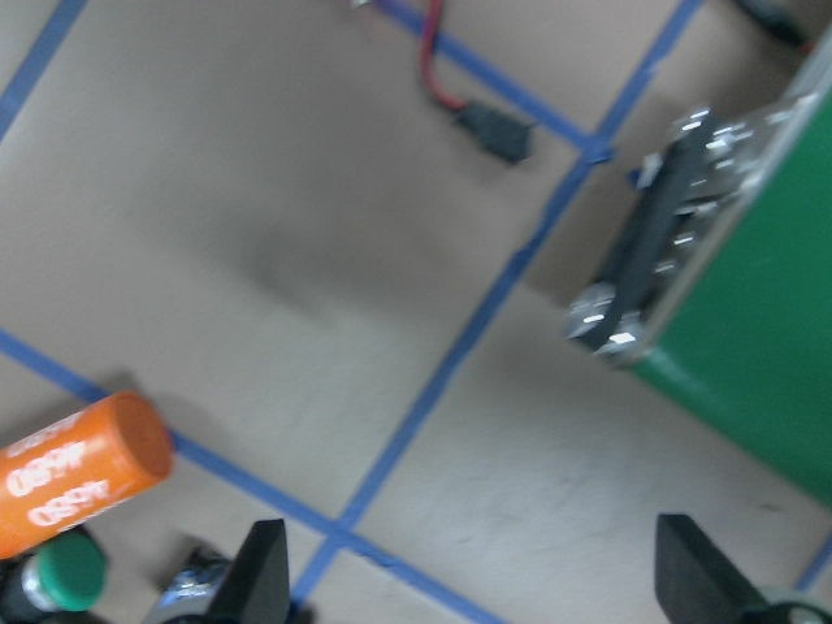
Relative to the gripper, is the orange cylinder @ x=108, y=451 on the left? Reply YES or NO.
YES
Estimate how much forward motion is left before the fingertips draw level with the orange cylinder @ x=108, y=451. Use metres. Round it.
0.09
